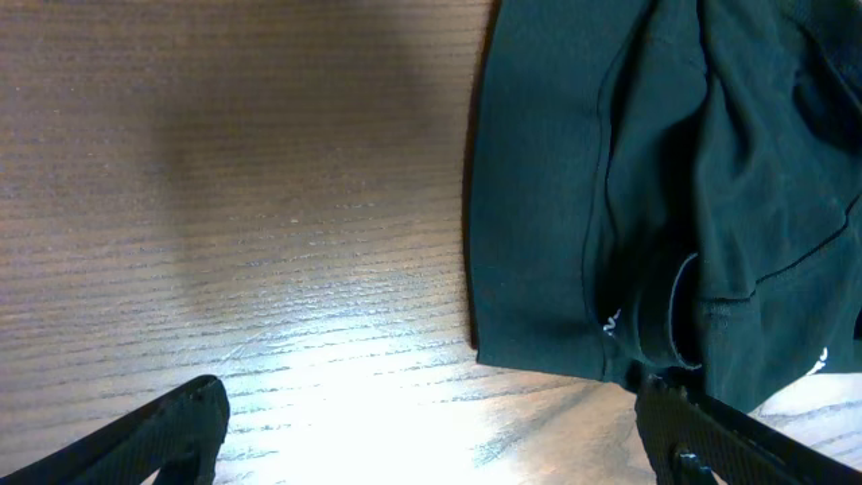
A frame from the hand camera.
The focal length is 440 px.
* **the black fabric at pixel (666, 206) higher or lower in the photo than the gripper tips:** higher
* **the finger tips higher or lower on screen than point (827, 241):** lower
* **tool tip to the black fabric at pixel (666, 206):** 6.5in
